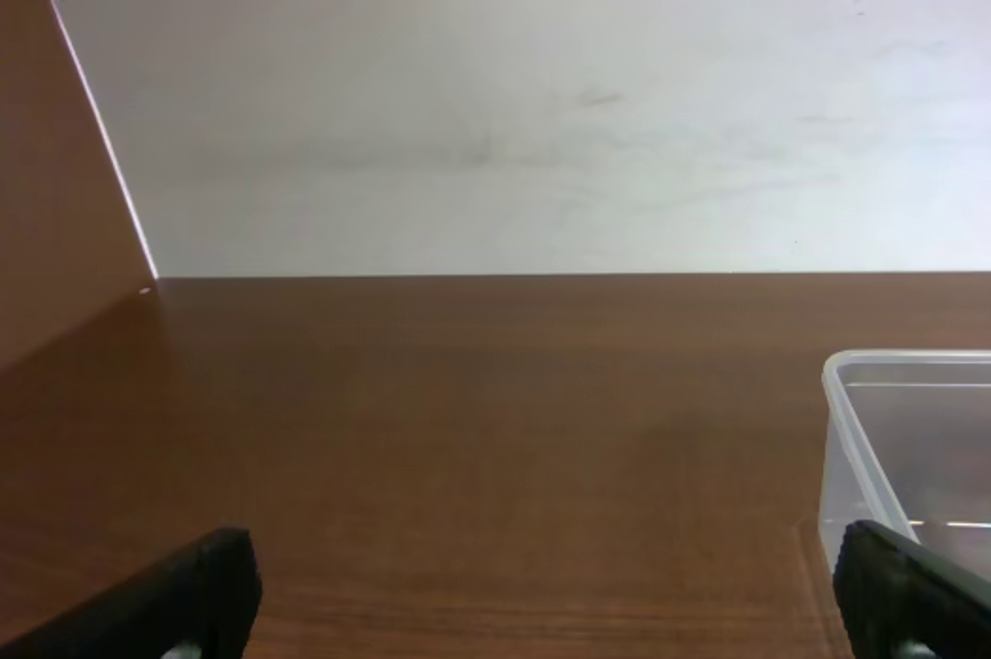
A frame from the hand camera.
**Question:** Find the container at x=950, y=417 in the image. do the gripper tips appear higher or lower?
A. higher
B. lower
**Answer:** B

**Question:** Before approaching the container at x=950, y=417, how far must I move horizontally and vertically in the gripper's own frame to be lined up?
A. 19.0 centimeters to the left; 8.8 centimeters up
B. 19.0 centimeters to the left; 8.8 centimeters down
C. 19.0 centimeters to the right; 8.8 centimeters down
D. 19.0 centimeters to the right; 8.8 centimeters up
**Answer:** C

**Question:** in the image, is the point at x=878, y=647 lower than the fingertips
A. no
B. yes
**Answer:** B

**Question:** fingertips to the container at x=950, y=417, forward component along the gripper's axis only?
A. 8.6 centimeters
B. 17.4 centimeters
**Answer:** B

